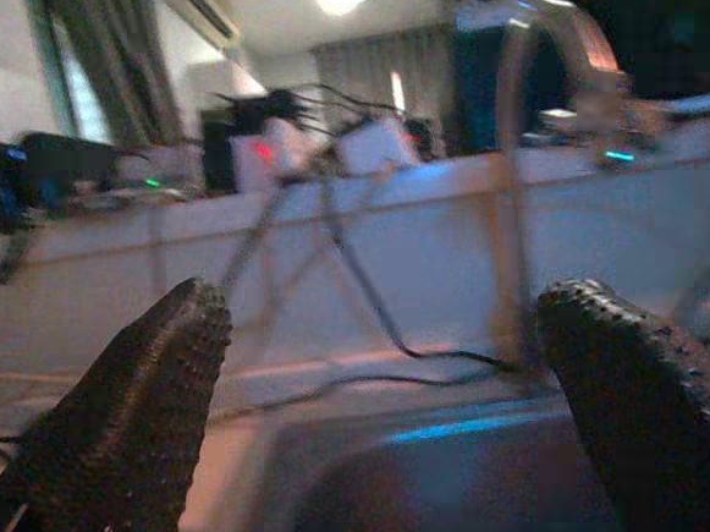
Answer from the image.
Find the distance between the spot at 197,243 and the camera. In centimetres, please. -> 51.1 cm
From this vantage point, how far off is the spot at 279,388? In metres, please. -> 0.545 m
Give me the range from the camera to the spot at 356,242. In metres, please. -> 0.505 m
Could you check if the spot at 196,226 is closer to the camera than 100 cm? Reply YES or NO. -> YES
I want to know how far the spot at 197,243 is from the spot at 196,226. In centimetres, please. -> 1.8 cm
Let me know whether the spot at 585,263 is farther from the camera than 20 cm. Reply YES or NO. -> YES
